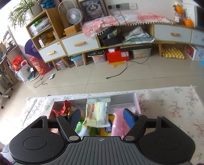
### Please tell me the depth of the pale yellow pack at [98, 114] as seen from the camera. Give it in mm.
Roughly 212 mm.

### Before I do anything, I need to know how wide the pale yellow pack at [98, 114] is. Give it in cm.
Roughly 5.3 cm.

